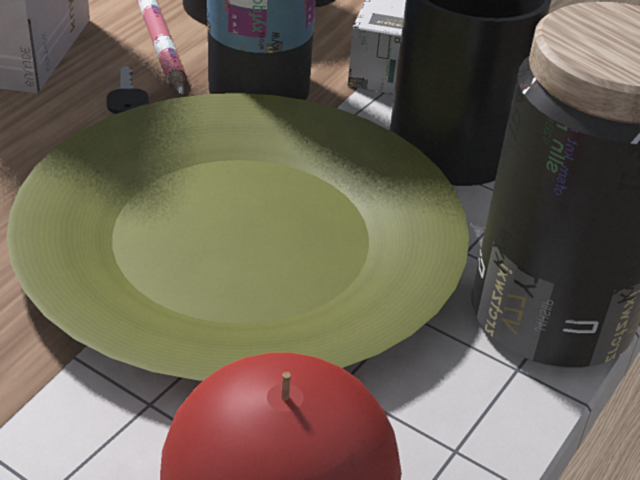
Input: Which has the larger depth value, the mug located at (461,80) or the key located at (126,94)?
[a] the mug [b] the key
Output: [b]
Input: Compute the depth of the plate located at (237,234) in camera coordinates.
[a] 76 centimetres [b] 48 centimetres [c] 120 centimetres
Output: [b]
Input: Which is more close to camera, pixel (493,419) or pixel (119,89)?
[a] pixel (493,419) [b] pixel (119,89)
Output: [a]
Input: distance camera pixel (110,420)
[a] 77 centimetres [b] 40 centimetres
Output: [b]
